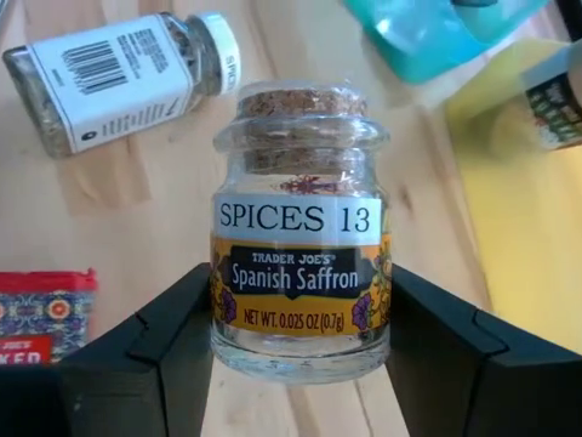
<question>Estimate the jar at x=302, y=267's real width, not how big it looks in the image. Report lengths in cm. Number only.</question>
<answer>3.7</answer>
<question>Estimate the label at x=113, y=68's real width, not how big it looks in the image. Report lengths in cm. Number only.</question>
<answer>6.4</answer>
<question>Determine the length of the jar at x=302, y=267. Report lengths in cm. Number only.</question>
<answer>5.8</answer>
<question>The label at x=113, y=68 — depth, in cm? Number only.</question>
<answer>18.4</answer>
